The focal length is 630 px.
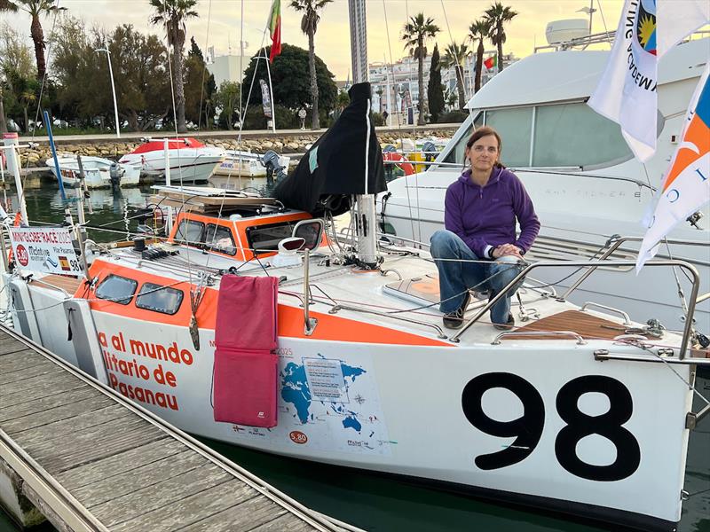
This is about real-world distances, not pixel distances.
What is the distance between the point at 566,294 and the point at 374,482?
231cm

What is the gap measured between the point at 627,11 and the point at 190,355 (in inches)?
169

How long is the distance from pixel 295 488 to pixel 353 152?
296cm

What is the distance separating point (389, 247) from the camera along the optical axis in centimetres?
691

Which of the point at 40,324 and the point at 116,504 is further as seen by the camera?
the point at 40,324

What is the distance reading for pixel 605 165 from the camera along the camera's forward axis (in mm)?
8828

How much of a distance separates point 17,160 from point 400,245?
5.76 m

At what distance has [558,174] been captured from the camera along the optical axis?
29.1 ft

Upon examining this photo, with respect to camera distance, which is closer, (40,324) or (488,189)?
(488,189)

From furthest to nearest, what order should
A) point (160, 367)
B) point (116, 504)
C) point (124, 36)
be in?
1. point (124, 36)
2. point (160, 367)
3. point (116, 504)

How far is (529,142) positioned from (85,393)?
7.21 metres

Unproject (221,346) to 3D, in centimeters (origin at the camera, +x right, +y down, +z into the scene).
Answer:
(-109, 65, 513)

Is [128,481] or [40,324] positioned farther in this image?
[40,324]

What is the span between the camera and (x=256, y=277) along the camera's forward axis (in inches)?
204

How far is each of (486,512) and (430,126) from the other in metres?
40.9

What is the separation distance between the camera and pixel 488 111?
10.4 metres

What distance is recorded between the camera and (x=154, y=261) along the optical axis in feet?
21.8

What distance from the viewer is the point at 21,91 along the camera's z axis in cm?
4225

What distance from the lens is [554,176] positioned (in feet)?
30.6

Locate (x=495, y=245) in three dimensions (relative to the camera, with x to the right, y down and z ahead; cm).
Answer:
(107, -16, 479)

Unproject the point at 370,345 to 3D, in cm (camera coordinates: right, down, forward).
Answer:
(11, 59, 466)

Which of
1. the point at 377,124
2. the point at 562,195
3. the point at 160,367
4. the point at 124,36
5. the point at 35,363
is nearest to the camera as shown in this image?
the point at 160,367

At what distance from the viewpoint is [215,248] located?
6.55 m
